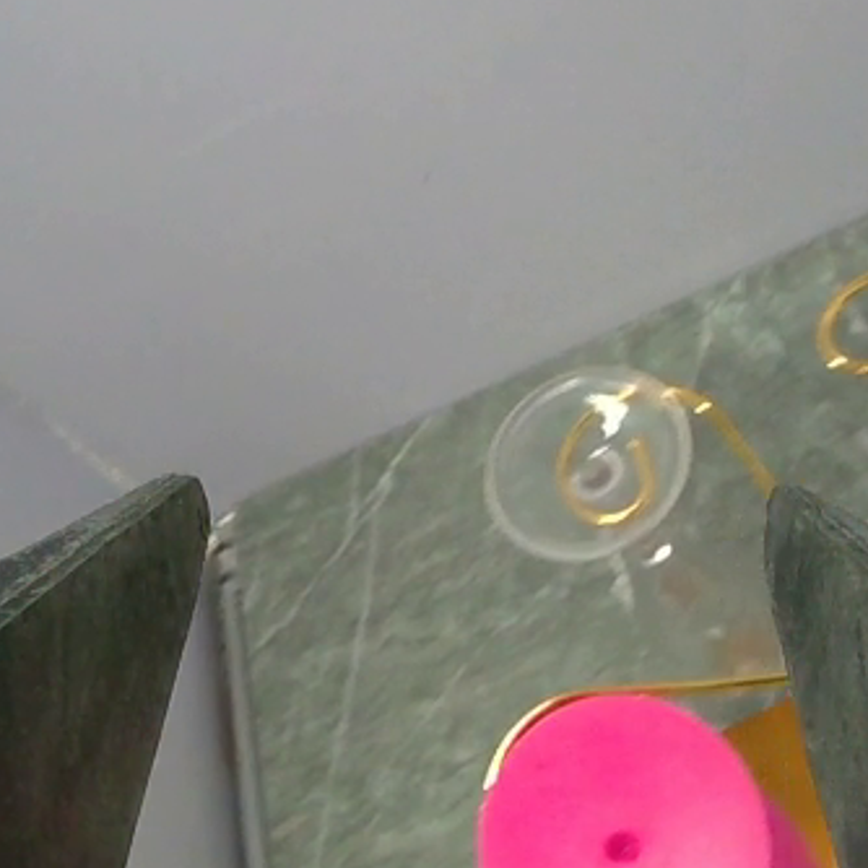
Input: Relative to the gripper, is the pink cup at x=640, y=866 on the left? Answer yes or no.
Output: No.
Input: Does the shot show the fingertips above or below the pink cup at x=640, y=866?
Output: Above.
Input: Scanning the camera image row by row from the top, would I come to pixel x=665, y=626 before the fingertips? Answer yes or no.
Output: No.
